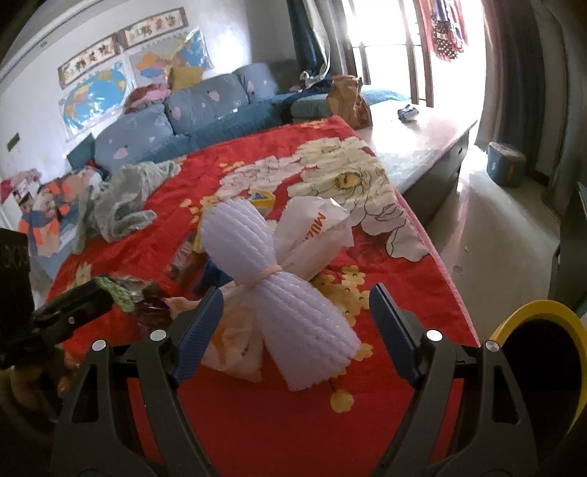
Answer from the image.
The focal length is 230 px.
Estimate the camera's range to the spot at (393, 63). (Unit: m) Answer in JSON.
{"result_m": 1.729}
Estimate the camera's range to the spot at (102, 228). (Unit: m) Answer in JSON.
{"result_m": 0.377}
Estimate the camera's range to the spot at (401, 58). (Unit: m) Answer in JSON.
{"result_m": 1.604}
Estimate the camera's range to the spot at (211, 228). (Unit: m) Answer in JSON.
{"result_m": 0.166}
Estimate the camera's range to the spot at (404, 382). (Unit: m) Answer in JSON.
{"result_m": 0.118}
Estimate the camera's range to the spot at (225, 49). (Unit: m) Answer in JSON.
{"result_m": 2.143}
